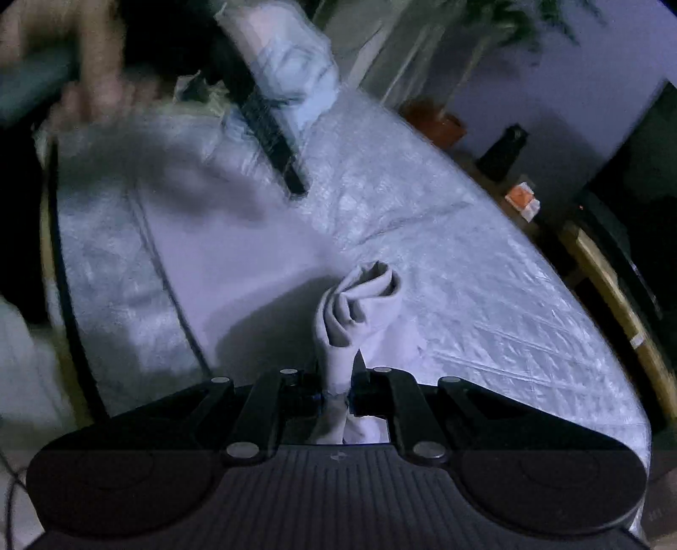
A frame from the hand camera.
(1) Based on this photo, what's the distance between the spot at 456,34 and the spot at 362,166? Measure in millimeters. Digits only.
Solution: 1302
(2) what is distance between the spot at 378,119 and the spot at 356,144
Measure in millimeters. Digits only.
Solution: 178
(3) Would you say the spot at 533,321 or the spot at 585,270 is farther from the camera?
Solution: spot at 585,270
(4) Looking at this photo, what's the depth of the spot at 378,119? Measure in millimeters. Digits only.
Solution: 577
